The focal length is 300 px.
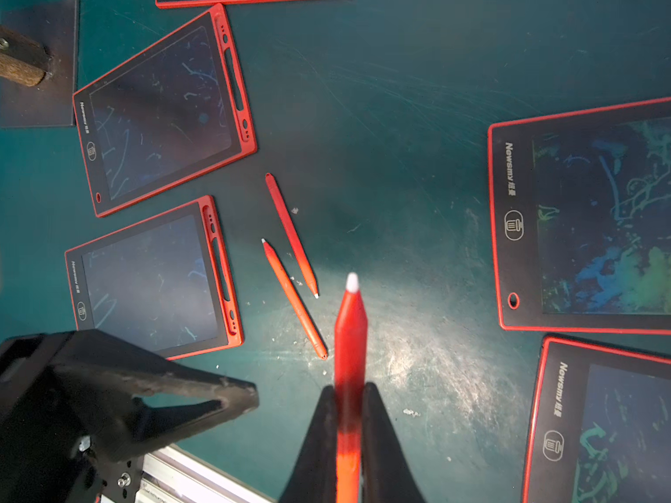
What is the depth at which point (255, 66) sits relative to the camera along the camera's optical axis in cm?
27.9

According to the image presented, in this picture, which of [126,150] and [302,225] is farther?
[126,150]

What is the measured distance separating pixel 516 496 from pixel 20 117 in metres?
0.658

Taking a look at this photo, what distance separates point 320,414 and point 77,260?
16.32 inches

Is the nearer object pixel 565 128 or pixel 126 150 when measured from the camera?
pixel 565 128

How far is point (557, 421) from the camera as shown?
0.713 ft

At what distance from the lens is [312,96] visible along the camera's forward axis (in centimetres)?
26.3

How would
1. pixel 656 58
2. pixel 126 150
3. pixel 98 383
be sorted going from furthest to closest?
pixel 126 150 > pixel 656 58 > pixel 98 383

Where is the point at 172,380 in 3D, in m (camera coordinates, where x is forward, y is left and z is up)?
(0.142, 0.075, -0.055)

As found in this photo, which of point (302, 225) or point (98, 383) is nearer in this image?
point (98, 383)

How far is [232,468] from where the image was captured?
309mm

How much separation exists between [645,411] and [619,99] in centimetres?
20.1

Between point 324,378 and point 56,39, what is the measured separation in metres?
0.489

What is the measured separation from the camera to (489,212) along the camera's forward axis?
22.4cm

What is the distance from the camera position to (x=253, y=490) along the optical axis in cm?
30.3

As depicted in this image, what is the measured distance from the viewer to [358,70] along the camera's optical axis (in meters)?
0.249

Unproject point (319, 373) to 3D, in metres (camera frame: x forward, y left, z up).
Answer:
(0.275, 0.014, -0.102)

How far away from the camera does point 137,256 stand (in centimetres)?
33.3

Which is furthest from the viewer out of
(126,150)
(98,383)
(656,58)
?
(126,150)

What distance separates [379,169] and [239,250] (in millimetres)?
153

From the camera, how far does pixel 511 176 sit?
0.217 metres

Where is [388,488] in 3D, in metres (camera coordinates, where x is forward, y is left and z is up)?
(0.061, -0.011, -0.044)

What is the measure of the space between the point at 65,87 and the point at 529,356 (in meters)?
0.555
